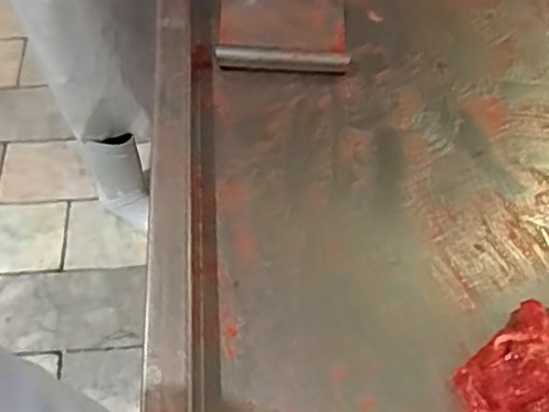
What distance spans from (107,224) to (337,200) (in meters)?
1.058

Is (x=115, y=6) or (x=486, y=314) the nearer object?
(x=486, y=314)

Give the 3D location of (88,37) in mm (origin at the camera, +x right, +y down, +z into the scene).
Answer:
(-324, -295, 1187)

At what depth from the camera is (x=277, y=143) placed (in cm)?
71.3

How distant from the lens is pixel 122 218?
1632mm

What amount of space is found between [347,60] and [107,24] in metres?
0.557

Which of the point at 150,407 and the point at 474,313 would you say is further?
the point at 474,313

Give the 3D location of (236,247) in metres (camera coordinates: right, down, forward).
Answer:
(-0.035, 0.040, 0.636)

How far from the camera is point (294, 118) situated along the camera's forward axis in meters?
0.731

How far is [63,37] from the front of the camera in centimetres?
120.6

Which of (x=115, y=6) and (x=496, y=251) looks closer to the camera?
(x=496, y=251)

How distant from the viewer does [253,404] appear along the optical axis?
0.556 meters

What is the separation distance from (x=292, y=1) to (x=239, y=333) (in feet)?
1.447

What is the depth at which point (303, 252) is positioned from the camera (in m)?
0.641

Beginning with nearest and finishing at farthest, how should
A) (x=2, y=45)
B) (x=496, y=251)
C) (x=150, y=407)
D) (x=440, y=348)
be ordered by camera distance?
(x=150, y=407)
(x=440, y=348)
(x=496, y=251)
(x=2, y=45)

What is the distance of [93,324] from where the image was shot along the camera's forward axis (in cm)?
145.6

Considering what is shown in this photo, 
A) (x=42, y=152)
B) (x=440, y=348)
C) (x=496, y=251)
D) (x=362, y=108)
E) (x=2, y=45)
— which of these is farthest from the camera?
(x=2, y=45)

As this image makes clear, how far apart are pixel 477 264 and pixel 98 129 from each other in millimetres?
947

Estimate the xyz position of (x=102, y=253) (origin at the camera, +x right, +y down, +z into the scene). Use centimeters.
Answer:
(-40.8, 11.3, 159.5)

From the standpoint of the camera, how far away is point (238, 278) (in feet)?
2.027

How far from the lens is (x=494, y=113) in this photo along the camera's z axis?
2.489 feet

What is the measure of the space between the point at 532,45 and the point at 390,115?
0.734 ft

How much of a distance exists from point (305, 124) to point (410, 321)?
0.244m
